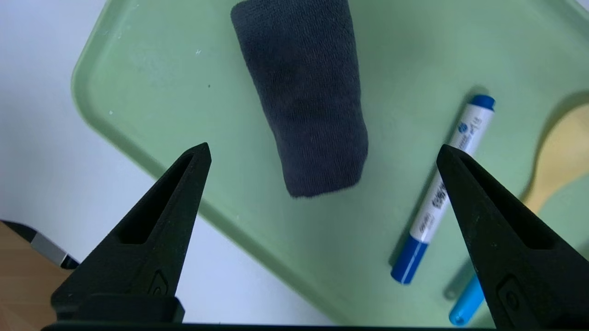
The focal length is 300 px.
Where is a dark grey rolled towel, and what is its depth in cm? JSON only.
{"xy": [303, 92], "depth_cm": 17.1}
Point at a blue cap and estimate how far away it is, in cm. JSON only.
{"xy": [410, 260], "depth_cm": 22.1}
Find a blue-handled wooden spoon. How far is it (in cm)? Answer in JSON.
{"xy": [557, 156], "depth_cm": 19.4}
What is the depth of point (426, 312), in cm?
24.6
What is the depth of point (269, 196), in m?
0.241
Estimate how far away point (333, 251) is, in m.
0.244
